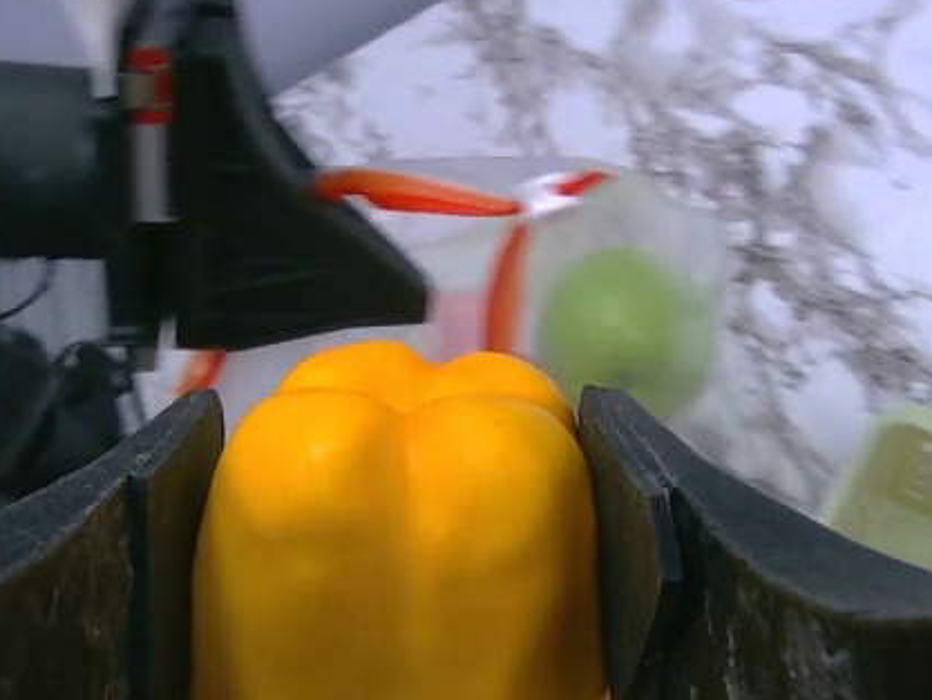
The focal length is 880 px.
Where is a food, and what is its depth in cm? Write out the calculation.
Pixel: (398, 658)
Edge pixels: (193, 584), (595, 584)
Size in pixels = 595 - 193 = 402 px
True size: about 5.3 cm
Depth = focal length * true size / size in pixels = 880 * 5.3 / 402 = 11.6 cm
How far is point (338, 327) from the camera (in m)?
0.30
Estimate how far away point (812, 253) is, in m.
0.49
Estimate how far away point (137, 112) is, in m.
0.22
